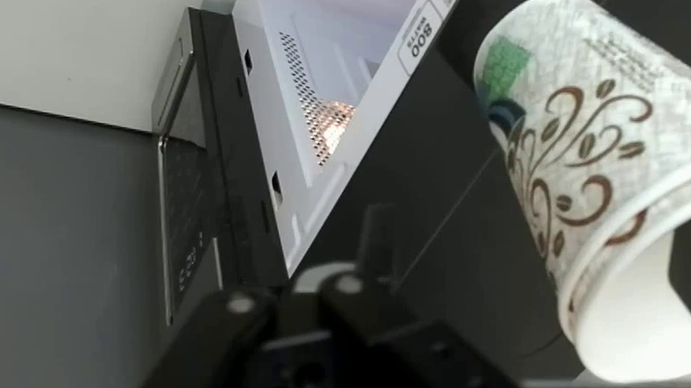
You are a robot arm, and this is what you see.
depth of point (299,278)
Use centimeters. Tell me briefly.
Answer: Point (299,278) has a depth from the camera of 33.5 centimetres.
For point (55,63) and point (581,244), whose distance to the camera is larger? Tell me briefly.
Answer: Of the two, point (55,63) and point (581,244), the farther is point (55,63).
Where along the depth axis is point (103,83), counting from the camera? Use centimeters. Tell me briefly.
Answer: From the viewpoint of this photo, point (103,83) is 56.8 centimetres away.
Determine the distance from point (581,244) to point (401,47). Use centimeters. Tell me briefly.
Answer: As the crow flies, point (581,244) to point (401,47) is 13.3 centimetres.
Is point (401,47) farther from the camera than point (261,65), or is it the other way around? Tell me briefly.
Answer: Looking at point (401,47) and point (261,65), the one further back is point (261,65).
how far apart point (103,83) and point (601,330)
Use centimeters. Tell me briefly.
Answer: Point (103,83) and point (601,330) sit about 49.0 centimetres from each other.
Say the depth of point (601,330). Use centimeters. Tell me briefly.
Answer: Measured from the camera, point (601,330) is 18.6 centimetres away.
